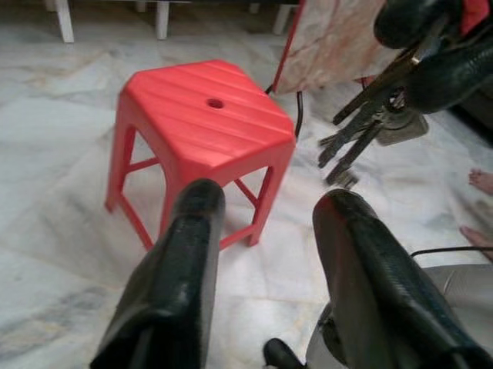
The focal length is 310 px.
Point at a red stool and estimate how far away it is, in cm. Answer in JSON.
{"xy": [206, 121], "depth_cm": 56.6}
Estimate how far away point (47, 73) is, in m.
1.102
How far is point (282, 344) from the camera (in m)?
0.774
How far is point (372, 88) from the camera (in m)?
0.130
